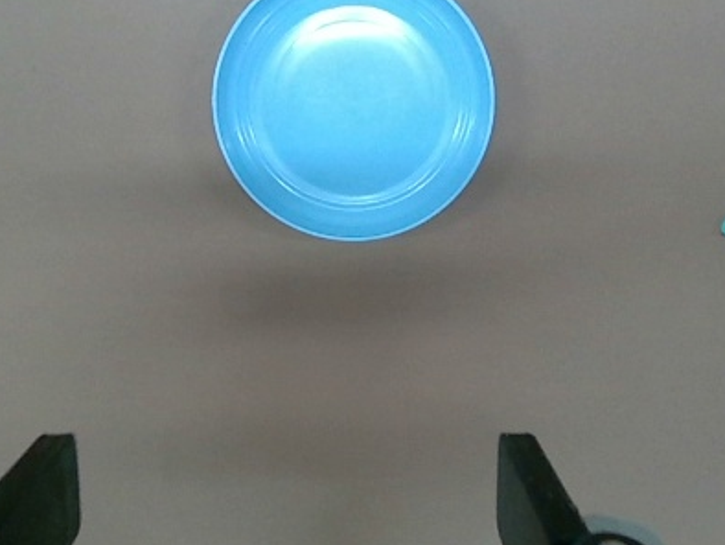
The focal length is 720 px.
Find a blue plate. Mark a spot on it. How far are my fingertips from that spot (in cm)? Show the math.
Where the fingertips would meet: at (290, 449), depth: about 16.4 cm
Blue plate: at (352, 98), depth: about 51.9 cm
Ahead = object depth - fingertip depth = 51.9 - 16.4 = 35.5 cm
Right of the fingertips: about 2.3 cm
Down from the fingertips: about -12.1 cm
Total distance = sqrt(ahead^2 + right^2 + down^2) = sqrt(35.5^2 + 2.3^2 + (-12.1)^2) = 37.6 cm
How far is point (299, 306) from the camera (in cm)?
55.6
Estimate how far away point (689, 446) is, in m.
0.573
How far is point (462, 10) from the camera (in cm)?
51.2
